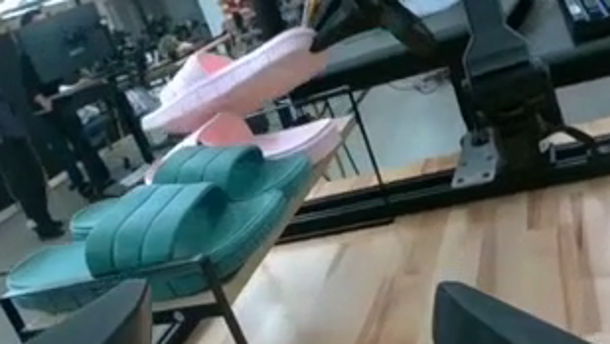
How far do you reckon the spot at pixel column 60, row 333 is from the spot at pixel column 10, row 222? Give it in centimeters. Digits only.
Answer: 539.1
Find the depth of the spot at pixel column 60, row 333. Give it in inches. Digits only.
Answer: 3.1
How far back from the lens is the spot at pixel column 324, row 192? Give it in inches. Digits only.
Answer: 36.6
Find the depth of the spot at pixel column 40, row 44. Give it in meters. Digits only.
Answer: 4.303
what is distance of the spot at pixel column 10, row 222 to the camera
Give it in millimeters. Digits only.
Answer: 4920
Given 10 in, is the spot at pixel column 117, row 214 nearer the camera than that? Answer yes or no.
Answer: no
